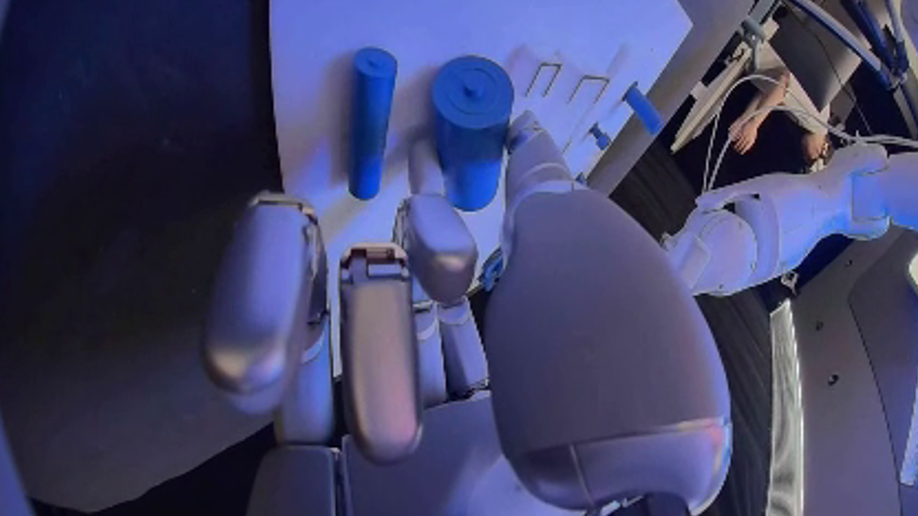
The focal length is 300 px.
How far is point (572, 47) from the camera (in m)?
0.160
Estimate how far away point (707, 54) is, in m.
0.431
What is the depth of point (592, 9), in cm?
14.5
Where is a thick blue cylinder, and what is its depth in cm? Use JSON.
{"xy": [374, 69], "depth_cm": 8.0}
